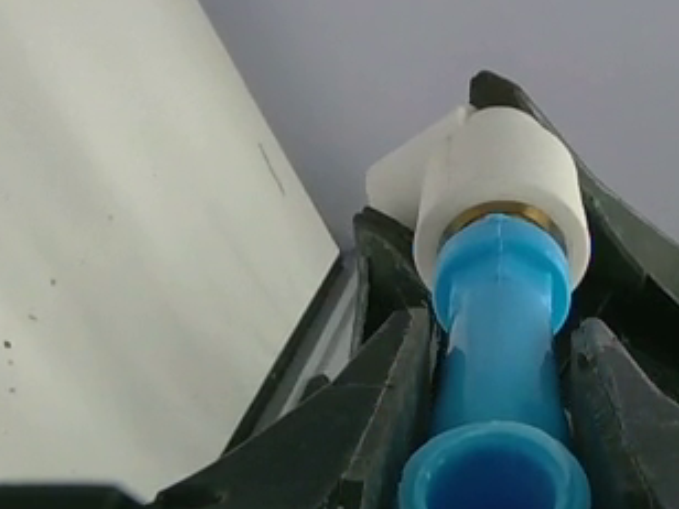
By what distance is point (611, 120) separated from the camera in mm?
760

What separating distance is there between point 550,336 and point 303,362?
1.888 ft

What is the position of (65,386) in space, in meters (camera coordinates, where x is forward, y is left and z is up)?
(0.488, 0.142, -0.070)

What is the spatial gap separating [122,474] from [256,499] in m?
0.453

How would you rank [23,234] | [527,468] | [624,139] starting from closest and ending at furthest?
[527,468] < [23,234] < [624,139]

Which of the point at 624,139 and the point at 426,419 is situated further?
the point at 624,139

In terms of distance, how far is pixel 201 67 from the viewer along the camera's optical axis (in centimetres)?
72.7

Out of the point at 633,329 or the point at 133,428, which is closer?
the point at 633,329

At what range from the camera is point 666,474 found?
3.03 inches

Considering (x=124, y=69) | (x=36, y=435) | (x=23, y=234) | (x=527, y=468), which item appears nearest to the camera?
(x=527, y=468)

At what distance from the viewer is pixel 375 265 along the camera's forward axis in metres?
0.210

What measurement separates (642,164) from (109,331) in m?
0.494

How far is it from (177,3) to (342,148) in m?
0.208

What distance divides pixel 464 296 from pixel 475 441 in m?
0.048

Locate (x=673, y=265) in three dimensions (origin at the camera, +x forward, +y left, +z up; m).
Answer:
(0.243, -0.098, -0.003)

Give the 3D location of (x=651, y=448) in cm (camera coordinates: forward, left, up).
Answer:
(8.4, -3.1, -2.0)

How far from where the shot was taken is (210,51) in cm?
74.7

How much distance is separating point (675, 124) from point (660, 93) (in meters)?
0.033

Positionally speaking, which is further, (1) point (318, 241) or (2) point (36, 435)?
(1) point (318, 241)

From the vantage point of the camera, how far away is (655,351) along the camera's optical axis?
0.867ft

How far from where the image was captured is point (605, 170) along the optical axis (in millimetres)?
782

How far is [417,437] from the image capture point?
4.59 inches

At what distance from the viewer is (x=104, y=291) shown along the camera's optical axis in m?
0.540
